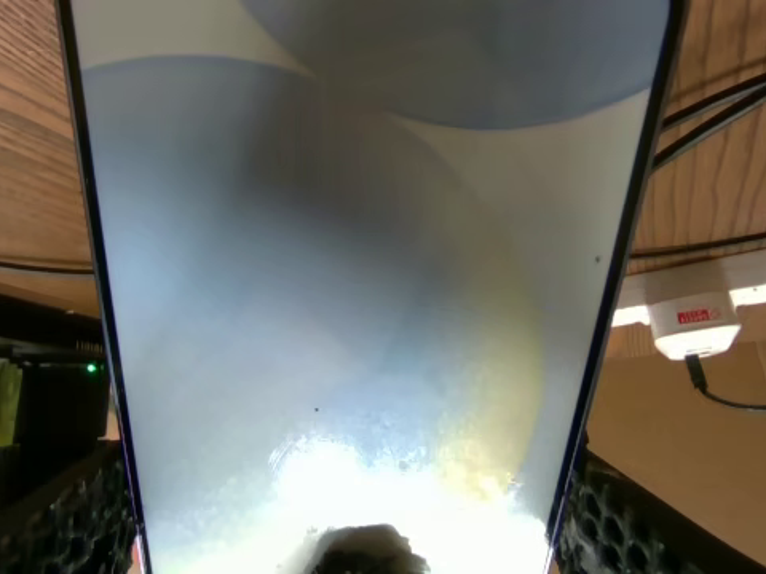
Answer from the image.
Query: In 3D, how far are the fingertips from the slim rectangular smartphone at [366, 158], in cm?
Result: Distance is 5.8 cm.
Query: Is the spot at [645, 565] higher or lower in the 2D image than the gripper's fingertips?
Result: The spot at [645, 565] is lower in the 2D image.
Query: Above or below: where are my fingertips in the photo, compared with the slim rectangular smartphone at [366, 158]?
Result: The fingertips appear below the slim rectangular smartphone at [366, 158] in the photo.
